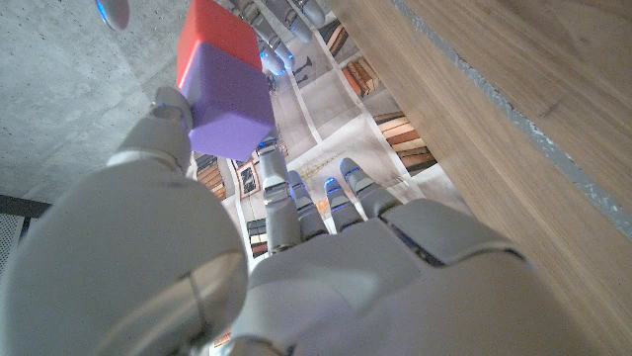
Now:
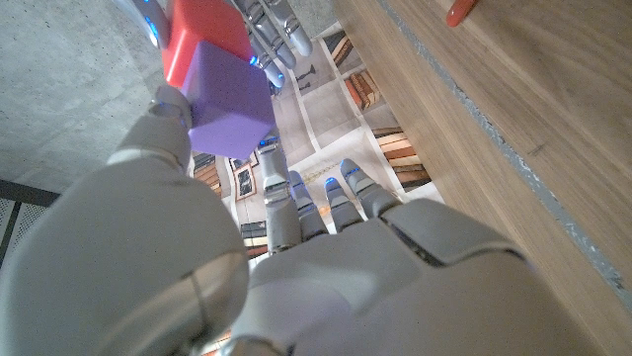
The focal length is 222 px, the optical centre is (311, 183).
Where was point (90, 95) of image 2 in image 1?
[89, 105]
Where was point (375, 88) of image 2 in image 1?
[374, 74]
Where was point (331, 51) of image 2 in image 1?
[326, 42]
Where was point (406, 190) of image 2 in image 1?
[411, 174]
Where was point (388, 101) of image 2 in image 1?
[388, 86]
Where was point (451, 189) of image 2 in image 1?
[458, 168]
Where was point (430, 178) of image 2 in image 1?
[435, 160]
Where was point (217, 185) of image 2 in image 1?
[221, 185]
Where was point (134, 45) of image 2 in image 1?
[129, 52]
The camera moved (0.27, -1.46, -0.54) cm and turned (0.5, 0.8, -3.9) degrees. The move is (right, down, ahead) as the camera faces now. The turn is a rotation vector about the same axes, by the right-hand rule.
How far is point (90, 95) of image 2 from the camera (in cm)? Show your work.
In image 1: (89, 105)
Lens distortion: small, but non-square pixels can throw off triangulation
Depth by eye ~ 77.8 cm
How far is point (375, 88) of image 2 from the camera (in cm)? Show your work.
In image 1: (374, 74)
Lens distortion: small, but non-square pixels can throw off triangulation
Depth by eye ~ 65.3 cm
